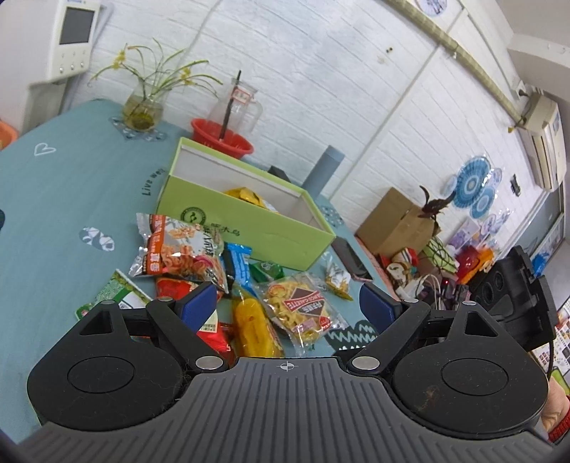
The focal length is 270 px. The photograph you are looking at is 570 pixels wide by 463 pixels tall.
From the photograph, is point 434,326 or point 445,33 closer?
point 434,326

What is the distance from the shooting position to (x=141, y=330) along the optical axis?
8.3 cm

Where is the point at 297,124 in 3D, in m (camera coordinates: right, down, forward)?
(0.021, -0.316, 0.807)

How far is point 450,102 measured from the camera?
0.868 metres

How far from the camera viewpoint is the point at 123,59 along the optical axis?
0.458 m

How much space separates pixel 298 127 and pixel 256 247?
53.5 centimetres

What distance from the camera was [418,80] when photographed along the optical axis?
2.590 feet

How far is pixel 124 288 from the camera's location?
0.219 metres

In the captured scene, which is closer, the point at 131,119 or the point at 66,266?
the point at 66,266

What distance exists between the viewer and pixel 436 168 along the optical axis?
1.049 meters

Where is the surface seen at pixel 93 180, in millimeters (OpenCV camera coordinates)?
(-313, -68, 333)

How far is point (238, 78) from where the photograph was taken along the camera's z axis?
2.059ft

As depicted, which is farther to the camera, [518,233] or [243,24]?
[518,233]

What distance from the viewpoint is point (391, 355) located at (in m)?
0.064

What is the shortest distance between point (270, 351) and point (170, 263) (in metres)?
0.142

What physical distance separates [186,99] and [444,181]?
3.701 feet

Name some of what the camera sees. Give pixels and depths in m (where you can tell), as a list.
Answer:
- green box (245, 228): 0.385 m
- teal table (53, 199)

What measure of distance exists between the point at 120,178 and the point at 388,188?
960 mm
